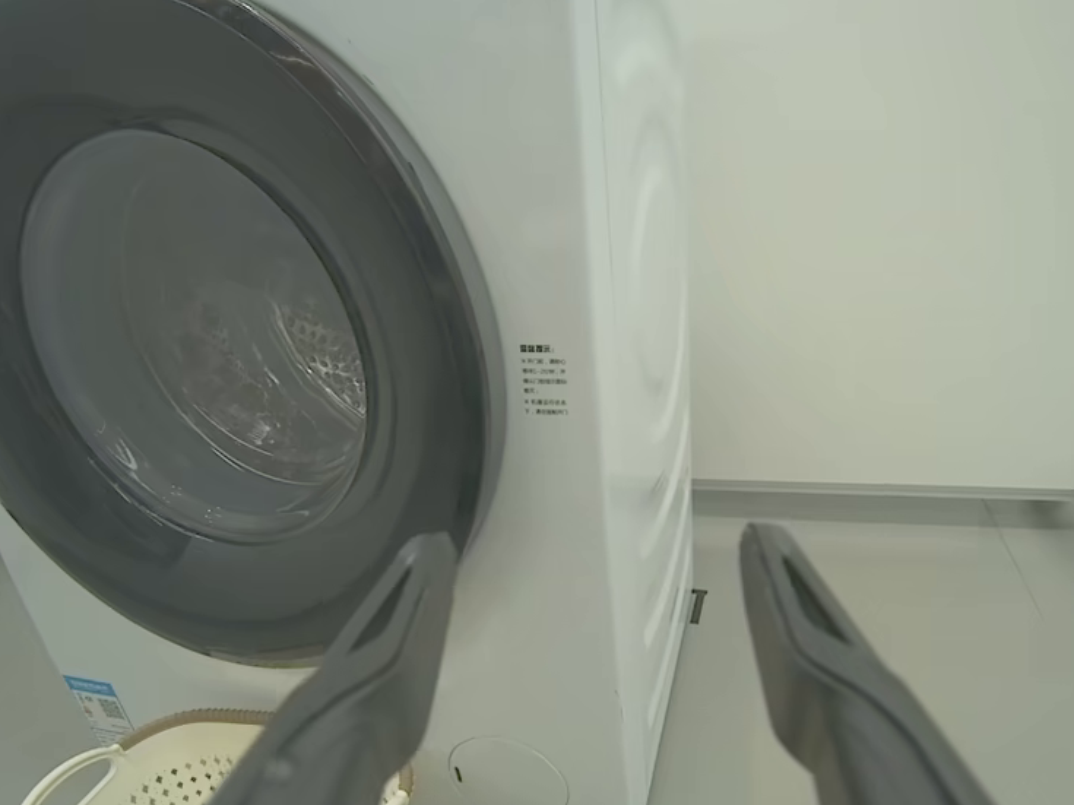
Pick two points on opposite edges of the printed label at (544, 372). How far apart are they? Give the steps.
Actual span: about 4.6 cm
Endpoints: (544, 344), (544, 415)
Apparent span = 415 - 344 = 71 px
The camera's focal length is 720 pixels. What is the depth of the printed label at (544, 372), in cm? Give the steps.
Distance = focal length * actual span / apparent span = 720 * 4.6 / 71 = 46.6 cm
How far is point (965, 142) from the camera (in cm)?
95.3
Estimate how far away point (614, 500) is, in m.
0.504
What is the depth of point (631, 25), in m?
0.455
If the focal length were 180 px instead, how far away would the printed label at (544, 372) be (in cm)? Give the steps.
Distance = focal length * actual span / apparent span = 180 * 4.6 / 71 = 11.7 cm
